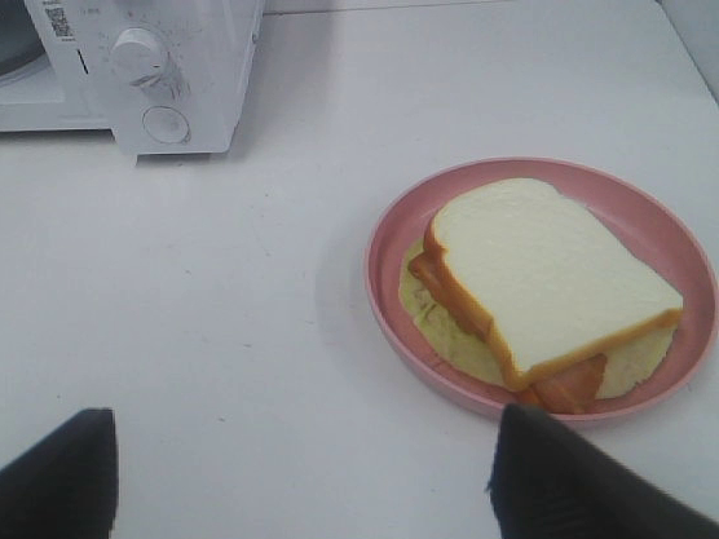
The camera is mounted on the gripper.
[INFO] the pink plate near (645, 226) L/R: right
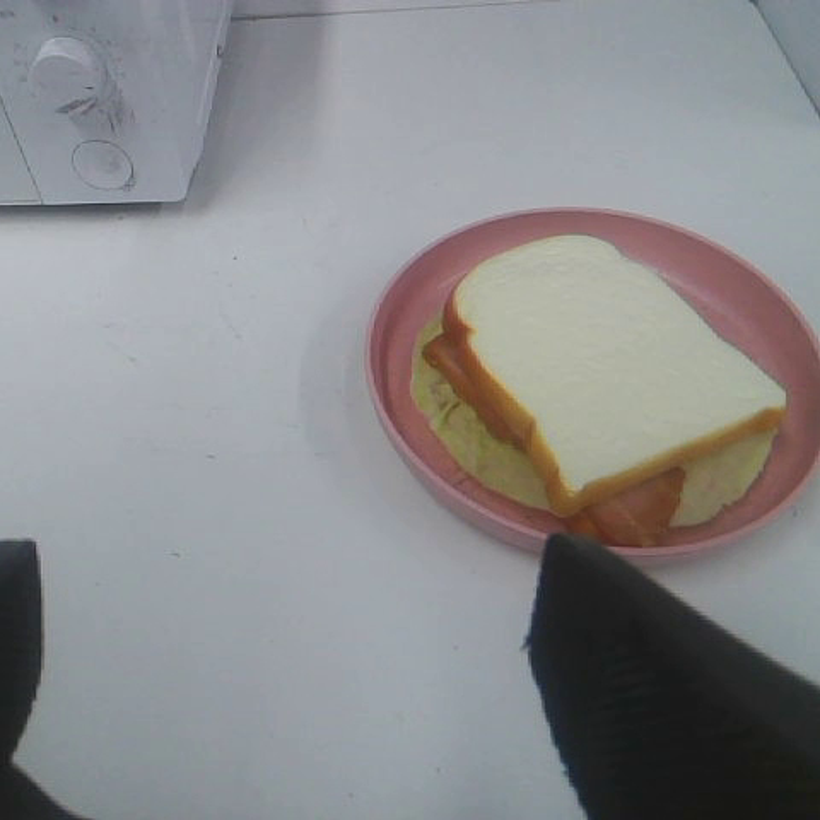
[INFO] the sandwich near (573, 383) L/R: right
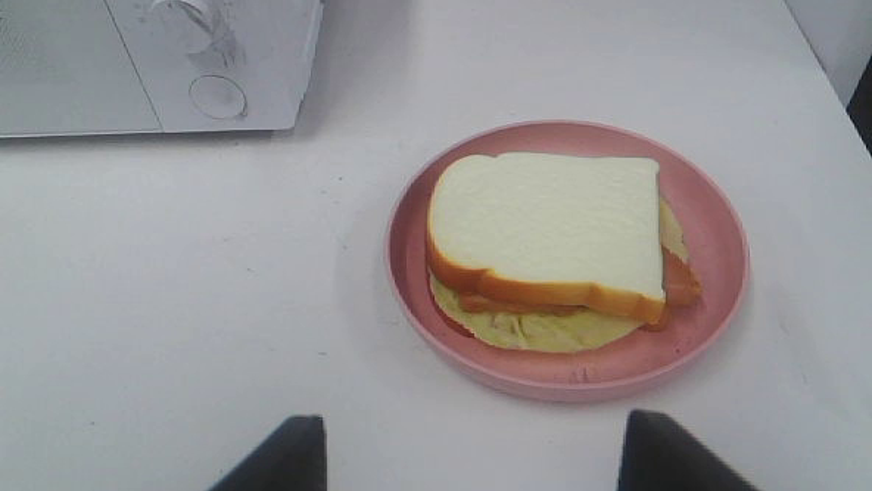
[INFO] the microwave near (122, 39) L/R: left
